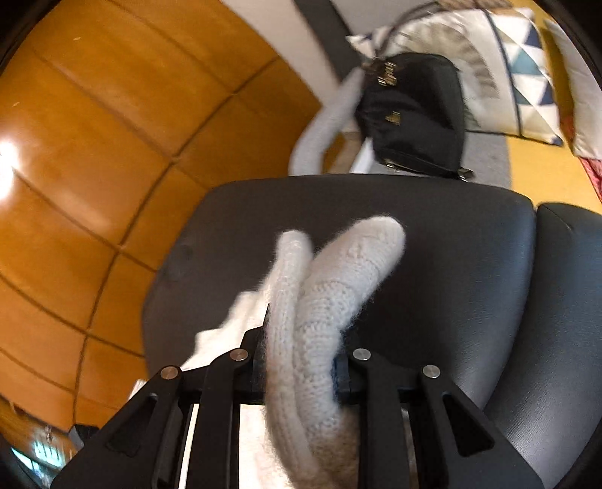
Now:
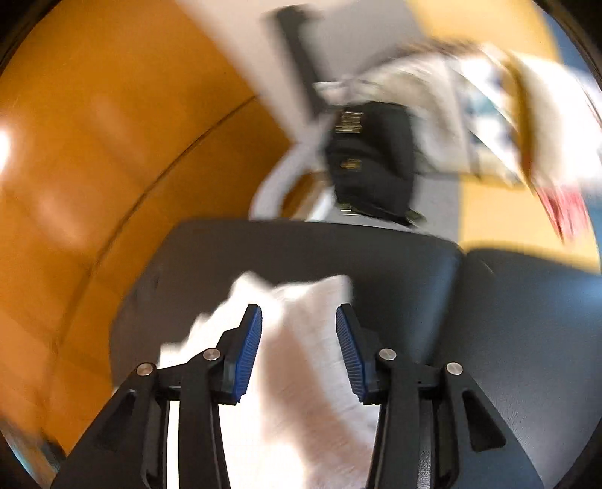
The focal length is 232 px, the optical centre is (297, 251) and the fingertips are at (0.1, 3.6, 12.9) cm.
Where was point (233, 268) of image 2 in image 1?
[274, 230]
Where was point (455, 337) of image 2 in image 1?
[546, 302]
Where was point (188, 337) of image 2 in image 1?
[226, 322]
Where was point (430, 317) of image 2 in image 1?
[517, 276]
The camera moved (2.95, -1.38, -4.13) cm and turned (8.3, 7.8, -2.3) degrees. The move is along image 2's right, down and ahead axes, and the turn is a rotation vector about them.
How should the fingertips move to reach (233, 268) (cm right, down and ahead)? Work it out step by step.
In image 1: (274, 230)
Lens distortion: too large to triangulate
Estimated depth: about 35.3 cm
Right of the camera: about -10.0 cm
Down from the camera: about 2.7 cm
Offset = (right, down, depth) - fingertips = (-10.0, 2.7, 35.3) - (0.1, 3.6, 12.9) = (-10.1, -0.9, 22.4) cm
If I closed now, would that point be between the fingertips? no
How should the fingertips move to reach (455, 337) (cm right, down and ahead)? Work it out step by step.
In image 1: (546, 302)
Lens distortion: too large to triangulate
Estimated depth: about 14.2 cm
Right of the camera: about 12.5 cm
Down from the camera: about 6.9 cm
Offset = (right, down, depth) - fingertips = (12.5, 6.9, 14.2) - (0.1, 3.6, 12.9) = (12.4, 3.3, 1.3) cm
If I closed now, would that point be between the fingertips? no
